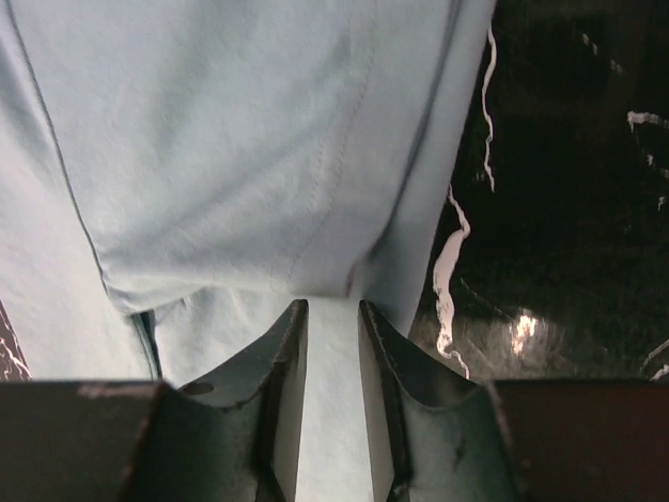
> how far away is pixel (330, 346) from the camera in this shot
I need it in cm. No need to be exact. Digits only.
17
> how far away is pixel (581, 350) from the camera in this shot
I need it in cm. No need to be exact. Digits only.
13
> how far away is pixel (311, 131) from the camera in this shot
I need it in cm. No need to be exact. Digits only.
13
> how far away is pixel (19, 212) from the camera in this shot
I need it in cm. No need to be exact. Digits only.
21
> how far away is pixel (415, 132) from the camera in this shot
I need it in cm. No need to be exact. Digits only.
12
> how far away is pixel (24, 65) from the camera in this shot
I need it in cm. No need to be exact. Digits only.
17
